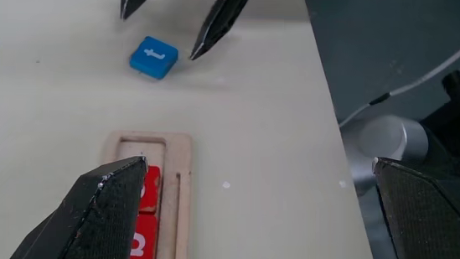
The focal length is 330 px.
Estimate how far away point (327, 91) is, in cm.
28.9
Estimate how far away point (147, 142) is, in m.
0.232
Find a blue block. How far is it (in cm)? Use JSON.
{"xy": [155, 57], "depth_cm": 26.7}
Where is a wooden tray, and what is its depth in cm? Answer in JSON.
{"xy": [167, 151], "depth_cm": 23.0}
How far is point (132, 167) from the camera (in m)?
0.090
